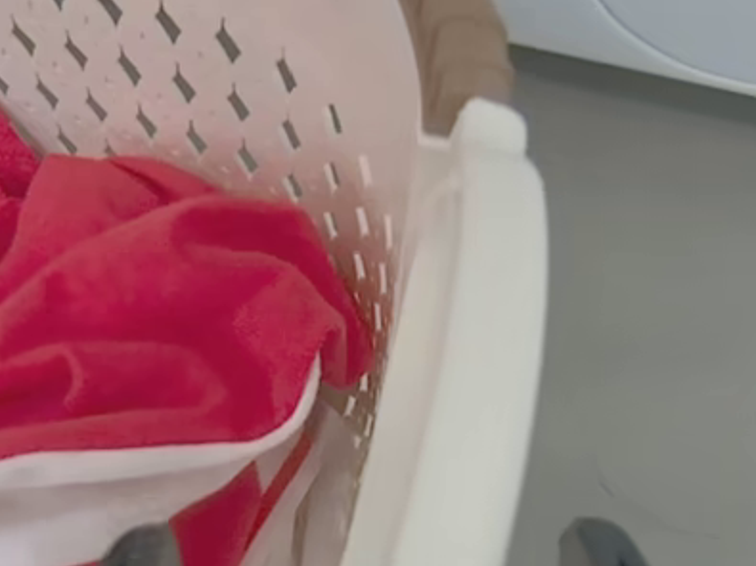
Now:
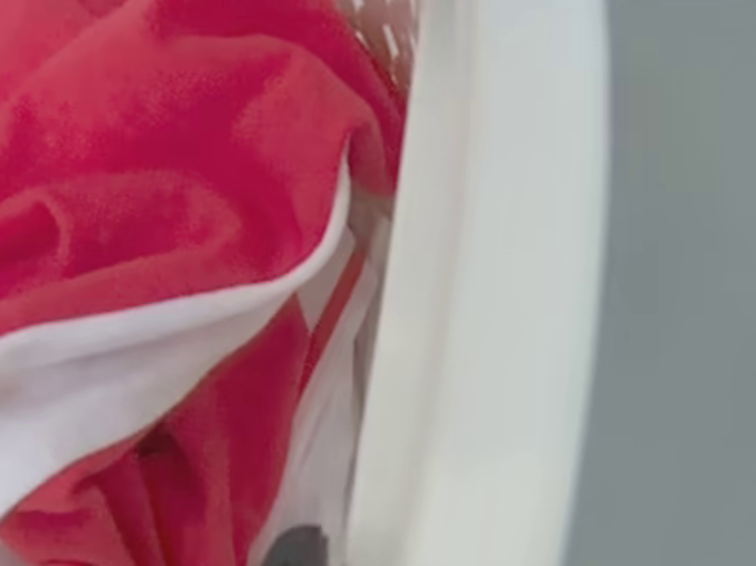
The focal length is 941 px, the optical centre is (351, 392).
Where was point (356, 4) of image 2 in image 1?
[331, 234]
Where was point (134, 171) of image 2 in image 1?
[143, 341]
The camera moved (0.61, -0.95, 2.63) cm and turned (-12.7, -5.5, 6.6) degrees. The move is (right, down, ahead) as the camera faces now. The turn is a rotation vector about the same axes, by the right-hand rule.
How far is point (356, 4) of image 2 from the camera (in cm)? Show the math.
Match in image 1: (331, 234)
Lens distortion: small
With the camera's turn undone = (331, 234) rotated by (12.7, 5.5, -6.6) degrees = (391, 6)
Disparity in x = 391 - 356 = 35 px
Pixels from centre = 391 - 351 = 40 px
Depth = (focal length * move right - pixels from centre * move ahead) / disparity = (941 * 0.61 - 40 * 2.63) / 35 = (574.01 - 105.2) / 35 = 468.81 / 35 = 13.4 cm
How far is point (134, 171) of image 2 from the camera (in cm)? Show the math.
Match in image 1: (143, 341)
Lens distortion: small
With the camera's turn undone = (143, 341) rotated by (12.7, 5.5, -6.6) degrees = (214, 149)
Disparity in x = 214 - 134 = 80 px
Pixels from centre = 214 - 351 = -137 px
Depth = (focal length * move right - pixels from centre * move ahead) / disparity = (941 * 0.61 - (-137) * 2.63) / 80 = (574.01 - (-360.31)) / 80 = 934.32 / 80 = 11.7 cm
